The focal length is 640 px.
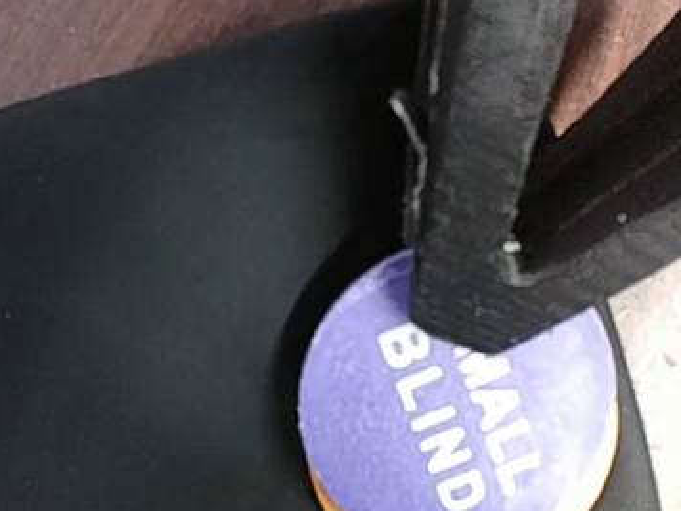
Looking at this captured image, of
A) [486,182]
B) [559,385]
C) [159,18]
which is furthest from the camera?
[159,18]

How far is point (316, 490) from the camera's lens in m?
0.092

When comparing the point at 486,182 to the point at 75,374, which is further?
the point at 75,374

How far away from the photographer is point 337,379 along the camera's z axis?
0.286 ft

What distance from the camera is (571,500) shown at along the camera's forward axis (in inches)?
3.47

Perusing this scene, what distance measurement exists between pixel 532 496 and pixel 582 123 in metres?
0.053

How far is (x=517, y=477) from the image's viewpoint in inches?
3.36

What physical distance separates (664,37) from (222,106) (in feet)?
0.224

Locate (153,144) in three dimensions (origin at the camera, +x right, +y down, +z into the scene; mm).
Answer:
(-29, -17, 97)

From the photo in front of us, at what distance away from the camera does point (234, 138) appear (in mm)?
98

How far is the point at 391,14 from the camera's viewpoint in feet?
0.330

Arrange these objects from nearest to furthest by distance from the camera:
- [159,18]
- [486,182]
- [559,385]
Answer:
[486,182], [559,385], [159,18]

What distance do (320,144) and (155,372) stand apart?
43 mm

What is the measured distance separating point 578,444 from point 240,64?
3.06 inches

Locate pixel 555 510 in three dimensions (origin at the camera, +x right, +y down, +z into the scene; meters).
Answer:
(0.032, 0.037, 0.085)

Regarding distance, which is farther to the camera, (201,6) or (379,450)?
(201,6)

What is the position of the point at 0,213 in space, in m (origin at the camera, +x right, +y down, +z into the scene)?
(-0.055, -0.007, 0.095)

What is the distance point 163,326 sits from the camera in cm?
9.5

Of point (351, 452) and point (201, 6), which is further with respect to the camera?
point (201, 6)

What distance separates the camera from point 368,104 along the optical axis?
99 millimetres

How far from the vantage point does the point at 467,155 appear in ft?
0.213

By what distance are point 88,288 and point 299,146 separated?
4.0cm

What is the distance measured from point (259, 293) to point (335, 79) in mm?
36
